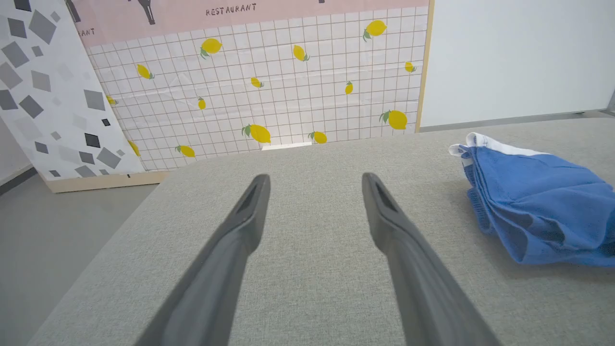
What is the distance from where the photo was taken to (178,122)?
98.5 centimetres

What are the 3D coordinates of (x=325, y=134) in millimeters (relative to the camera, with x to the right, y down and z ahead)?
(85, -128, 1025)

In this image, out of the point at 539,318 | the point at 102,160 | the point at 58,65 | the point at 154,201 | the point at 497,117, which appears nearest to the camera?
the point at 539,318

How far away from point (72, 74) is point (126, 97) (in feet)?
0.69

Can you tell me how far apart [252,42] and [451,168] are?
0.78m

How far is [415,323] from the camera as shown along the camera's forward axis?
62mm

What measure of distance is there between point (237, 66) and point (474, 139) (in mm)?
839

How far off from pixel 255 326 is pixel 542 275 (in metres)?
0.27

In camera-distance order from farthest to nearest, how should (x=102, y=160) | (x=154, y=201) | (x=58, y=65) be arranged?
(x=102, y=160), (x=58, y=65), (x=154, y=201)

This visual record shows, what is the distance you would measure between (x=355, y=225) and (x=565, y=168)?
0.829 feet

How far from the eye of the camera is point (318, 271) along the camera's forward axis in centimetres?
24.2

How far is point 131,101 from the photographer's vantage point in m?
0.94

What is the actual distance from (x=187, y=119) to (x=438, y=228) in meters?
1.00

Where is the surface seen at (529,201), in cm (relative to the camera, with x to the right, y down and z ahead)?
(22.1, 3.8, 22.3)

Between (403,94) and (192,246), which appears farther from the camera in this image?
(403,94)

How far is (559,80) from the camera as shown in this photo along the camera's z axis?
1.08 metres

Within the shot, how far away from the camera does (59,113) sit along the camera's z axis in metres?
0.96

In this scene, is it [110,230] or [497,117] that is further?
[497,117]

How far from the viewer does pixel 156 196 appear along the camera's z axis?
42.1 centimetres

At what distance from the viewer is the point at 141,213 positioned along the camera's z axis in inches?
15.24

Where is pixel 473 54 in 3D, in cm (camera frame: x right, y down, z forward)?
(75.1, -49.2, 102.3)

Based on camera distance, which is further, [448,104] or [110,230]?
[448,104]

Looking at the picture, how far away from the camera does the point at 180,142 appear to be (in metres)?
1.03
